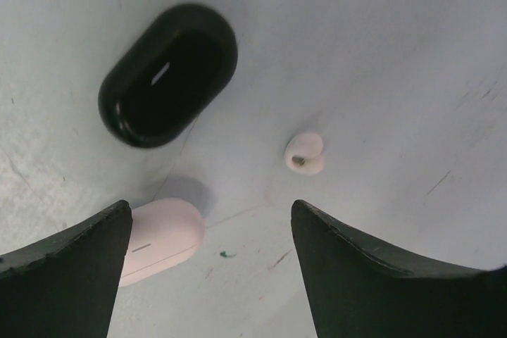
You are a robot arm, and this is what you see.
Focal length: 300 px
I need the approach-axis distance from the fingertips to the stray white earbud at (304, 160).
~3.8 cm
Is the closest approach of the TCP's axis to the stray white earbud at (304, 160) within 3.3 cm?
No
